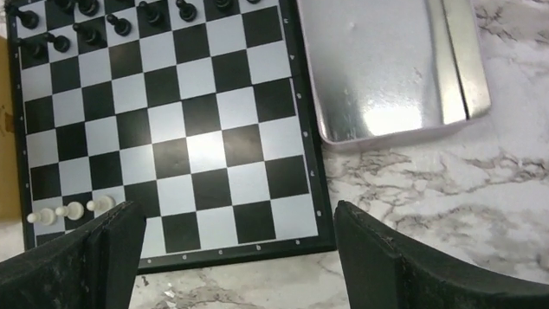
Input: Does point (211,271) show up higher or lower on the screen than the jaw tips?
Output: Lower.
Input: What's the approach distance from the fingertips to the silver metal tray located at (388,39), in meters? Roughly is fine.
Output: 0.19 m.
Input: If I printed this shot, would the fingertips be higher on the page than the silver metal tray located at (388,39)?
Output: No.
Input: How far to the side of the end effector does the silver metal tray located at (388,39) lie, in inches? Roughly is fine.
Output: Right 5 in.
